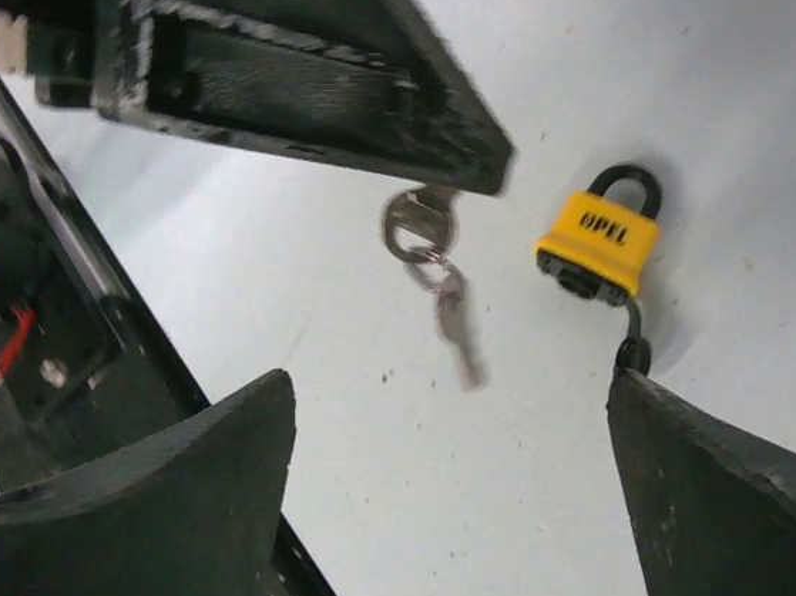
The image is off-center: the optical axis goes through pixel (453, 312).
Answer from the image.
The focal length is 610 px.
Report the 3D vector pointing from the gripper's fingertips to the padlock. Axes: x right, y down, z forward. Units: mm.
(61, -44, 116)

